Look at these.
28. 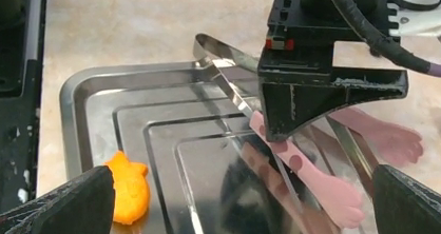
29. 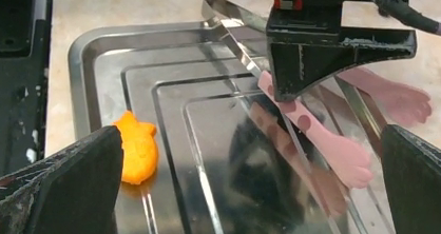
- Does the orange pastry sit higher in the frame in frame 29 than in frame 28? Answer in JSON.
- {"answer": "yes"}
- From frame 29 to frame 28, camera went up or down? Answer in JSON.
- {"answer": "up"}
